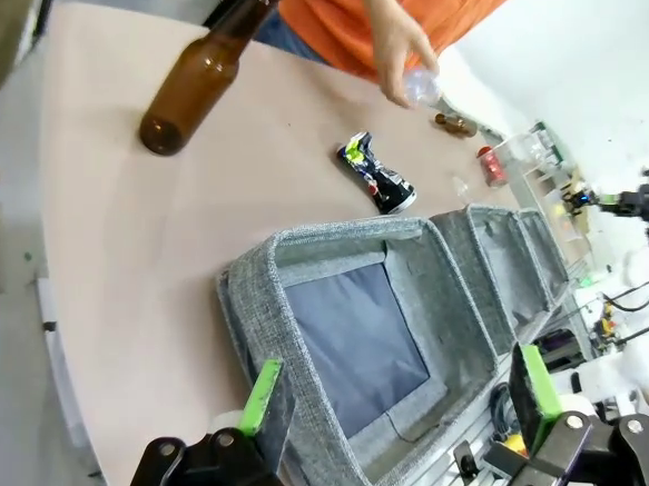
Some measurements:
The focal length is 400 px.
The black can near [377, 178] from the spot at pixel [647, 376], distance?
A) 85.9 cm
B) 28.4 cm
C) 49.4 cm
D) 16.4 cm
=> A)
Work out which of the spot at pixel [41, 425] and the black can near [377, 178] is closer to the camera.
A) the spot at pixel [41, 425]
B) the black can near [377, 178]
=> B)
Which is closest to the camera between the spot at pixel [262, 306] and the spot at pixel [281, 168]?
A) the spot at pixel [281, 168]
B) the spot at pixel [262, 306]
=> B)
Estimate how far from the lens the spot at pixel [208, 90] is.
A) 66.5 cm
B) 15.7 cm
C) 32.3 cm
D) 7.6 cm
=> C)
